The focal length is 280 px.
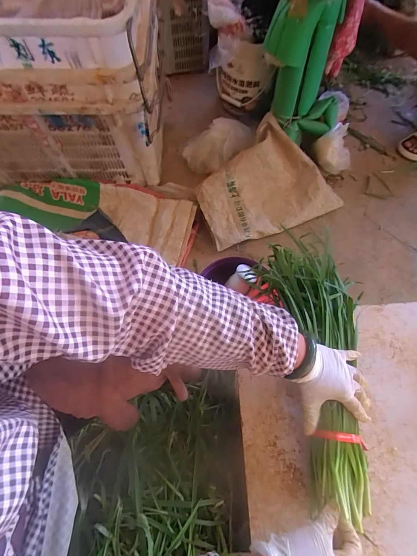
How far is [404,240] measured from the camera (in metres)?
1.041

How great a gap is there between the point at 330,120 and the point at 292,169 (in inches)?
9.92

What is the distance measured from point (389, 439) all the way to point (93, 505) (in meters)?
0.516

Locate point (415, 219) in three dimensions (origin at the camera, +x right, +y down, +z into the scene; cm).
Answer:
(82.3, -22.6, 109.2)

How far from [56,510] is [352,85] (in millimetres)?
2053

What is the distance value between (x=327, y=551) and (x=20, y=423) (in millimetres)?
375

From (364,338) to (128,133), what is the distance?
814mm

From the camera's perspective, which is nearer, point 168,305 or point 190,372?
point 168,305

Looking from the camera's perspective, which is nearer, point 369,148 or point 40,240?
point 40,240

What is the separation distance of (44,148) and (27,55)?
0.923ft

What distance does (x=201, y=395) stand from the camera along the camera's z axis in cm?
64.0

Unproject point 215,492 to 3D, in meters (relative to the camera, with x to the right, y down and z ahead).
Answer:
(0.013, 0.392, 0.487)

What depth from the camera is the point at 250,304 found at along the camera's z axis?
353mm

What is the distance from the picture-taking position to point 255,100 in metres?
1.288

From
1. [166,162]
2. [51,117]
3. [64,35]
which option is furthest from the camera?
[166,162]

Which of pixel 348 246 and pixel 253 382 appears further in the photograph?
pixel 348 246

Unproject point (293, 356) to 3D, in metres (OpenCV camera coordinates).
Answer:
(0.110, 0.103, 0.350)

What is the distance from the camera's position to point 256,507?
425 millimetres

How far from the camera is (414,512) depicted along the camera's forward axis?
40.7 cm

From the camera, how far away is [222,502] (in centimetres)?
47.9

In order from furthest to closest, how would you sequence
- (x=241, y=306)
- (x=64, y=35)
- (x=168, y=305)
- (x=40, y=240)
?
1. (x=64, y=35)
2. (x=241, y=306)
3. (x=168, y=305)
4. (x=40, y=240)

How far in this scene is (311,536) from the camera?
32.1 cm

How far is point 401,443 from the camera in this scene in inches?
17.78
